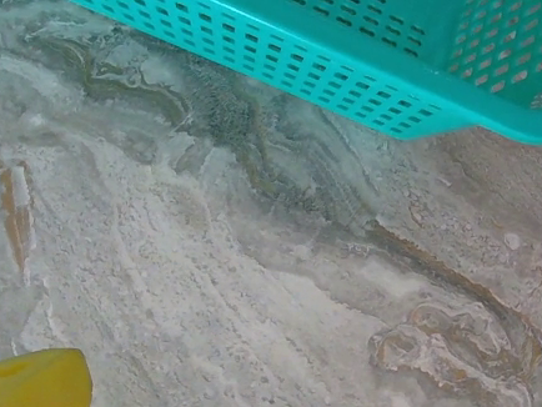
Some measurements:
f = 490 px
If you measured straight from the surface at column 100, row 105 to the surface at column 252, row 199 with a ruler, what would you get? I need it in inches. 3.6 in
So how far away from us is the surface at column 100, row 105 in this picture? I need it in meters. 0.259 m
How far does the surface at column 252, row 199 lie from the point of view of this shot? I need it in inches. 10.2 in
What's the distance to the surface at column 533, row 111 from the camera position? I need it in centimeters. 17.3 cm
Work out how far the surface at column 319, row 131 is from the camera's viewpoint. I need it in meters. 0.274 m
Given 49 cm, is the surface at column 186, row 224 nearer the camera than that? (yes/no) yes
